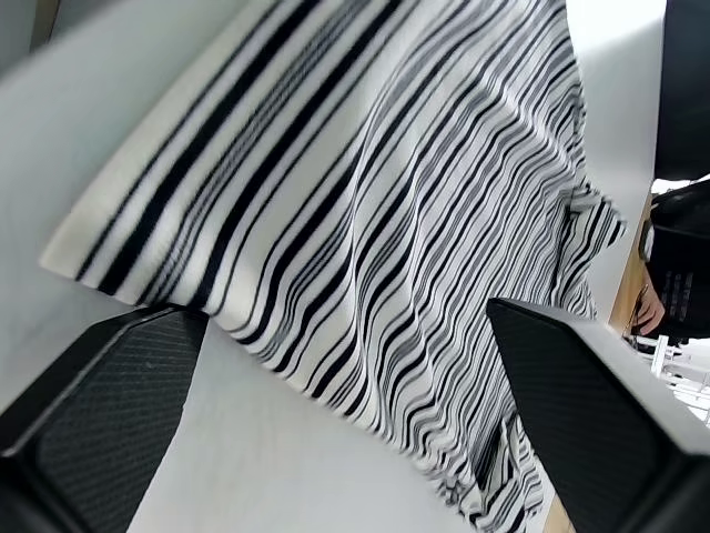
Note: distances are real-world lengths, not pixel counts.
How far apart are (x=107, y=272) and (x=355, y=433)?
0.385 ft

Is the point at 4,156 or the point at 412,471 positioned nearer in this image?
the point at 4,156

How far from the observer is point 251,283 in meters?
0.096

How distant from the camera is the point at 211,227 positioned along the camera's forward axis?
87 mm

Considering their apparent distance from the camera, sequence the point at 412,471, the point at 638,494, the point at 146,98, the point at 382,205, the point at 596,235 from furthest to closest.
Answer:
the point at 596,235 → the point at 412,471 → the point at 382,205 → the point at 146,98 → the point at 638,494

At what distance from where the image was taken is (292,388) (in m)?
0.124

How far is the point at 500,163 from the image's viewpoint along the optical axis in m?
0.200

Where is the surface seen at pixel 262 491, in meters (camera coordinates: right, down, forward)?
(-0.034, 0.075, 0.125)

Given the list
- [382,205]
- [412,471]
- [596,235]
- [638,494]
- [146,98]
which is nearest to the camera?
[638,494]

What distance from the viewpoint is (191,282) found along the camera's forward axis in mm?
83

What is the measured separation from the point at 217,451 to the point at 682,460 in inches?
4.51

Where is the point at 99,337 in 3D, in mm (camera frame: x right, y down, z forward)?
(-47, 9, 63)

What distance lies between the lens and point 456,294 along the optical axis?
7.18 inches

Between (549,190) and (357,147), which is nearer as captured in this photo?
(357,147)

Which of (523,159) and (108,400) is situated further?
(523,159)

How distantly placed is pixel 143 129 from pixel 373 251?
79 millimetres

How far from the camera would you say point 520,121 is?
0.648ft

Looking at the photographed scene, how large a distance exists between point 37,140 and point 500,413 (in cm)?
29.9

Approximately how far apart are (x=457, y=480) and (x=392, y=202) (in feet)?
0.681

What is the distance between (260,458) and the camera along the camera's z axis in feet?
0.400

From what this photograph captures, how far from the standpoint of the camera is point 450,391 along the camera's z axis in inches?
8.04

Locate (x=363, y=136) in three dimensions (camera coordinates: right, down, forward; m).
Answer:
(0.003, -0.049, 0.109)

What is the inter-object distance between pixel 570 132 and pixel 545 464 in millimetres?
261
